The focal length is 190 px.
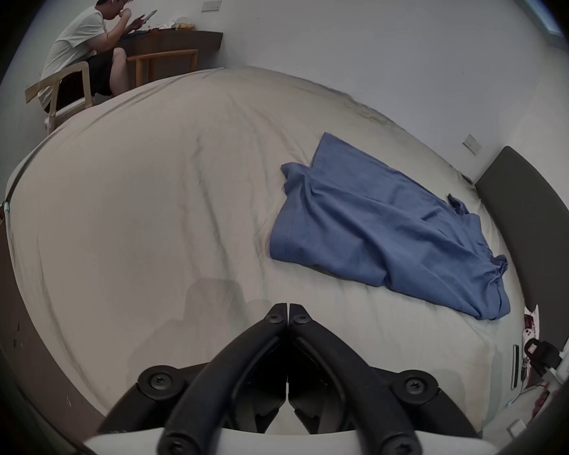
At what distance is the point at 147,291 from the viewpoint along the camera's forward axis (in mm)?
132

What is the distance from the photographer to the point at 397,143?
0.64 meters

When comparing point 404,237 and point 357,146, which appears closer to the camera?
point 404,237

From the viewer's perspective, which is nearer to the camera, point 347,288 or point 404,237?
point 347,288

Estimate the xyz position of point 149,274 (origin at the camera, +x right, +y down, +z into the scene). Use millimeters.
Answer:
(-125, 44, 141)

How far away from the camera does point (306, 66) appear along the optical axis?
914mm

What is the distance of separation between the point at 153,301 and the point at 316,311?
0.15m

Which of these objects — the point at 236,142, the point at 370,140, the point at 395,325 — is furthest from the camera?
the point at 370,140

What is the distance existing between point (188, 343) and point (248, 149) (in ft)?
0.92

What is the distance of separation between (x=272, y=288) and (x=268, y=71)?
1270 mm

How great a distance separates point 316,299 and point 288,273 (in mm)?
37

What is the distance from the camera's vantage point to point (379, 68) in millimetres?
768

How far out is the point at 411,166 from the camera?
1.685ft

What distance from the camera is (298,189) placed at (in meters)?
0.25

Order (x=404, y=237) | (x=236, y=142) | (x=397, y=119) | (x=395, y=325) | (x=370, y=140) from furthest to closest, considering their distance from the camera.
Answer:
(x=397, y=119), (x=370, y=140), (x=236, y=142), (x=404, y=237), (x=395, y=325)

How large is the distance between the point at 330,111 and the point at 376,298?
65.8cm

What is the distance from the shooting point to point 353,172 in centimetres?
33.2

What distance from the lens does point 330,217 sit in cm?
23.0

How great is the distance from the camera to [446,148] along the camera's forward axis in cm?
92.9

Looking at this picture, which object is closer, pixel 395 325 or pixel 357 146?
pixel 395 325

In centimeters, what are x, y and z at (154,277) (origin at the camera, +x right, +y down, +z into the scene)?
(-11.9, 4.6, 14.2)

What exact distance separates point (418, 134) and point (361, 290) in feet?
4.43

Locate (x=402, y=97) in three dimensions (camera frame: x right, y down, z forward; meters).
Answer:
(0.754, -0.833, 0.846)
